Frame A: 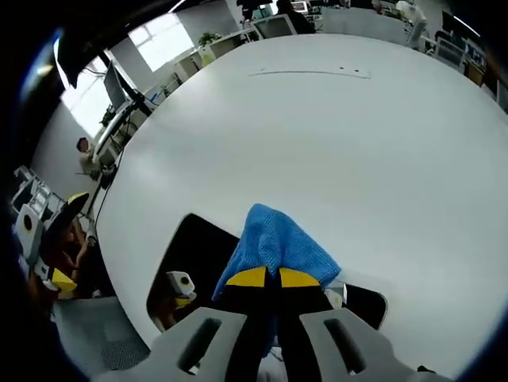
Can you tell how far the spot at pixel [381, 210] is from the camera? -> Somewhere near 12.5 cm.
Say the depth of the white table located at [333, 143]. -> I'd say 17.6 cm.
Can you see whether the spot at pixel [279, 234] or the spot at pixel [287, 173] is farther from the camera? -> That would be the spot at pixel [287, 173].
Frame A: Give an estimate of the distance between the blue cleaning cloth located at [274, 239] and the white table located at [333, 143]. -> Approximately 13.3 cm.
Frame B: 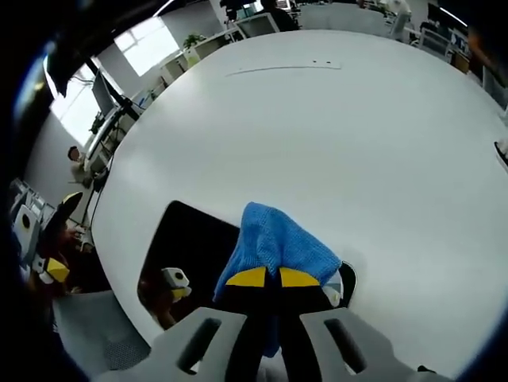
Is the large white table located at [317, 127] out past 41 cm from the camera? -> no
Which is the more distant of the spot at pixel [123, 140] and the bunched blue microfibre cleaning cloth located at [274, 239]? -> The spot at pixel [123, 140], I'd say.
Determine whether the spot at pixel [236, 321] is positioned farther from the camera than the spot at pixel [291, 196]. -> no
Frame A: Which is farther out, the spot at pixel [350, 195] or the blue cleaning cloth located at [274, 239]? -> The spot at pixel [350, 195] is further away.
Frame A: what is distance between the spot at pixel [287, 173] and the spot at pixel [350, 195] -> roughly 7.0 cm
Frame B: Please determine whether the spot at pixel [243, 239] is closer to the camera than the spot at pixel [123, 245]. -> yes
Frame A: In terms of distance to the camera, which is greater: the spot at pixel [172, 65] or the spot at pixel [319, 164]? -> The spot at pixel [172, 65], by depth.
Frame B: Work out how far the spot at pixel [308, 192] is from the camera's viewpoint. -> Roughly 15.5 cm from the viewpoint.
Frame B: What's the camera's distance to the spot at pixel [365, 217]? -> 12.7 cm.
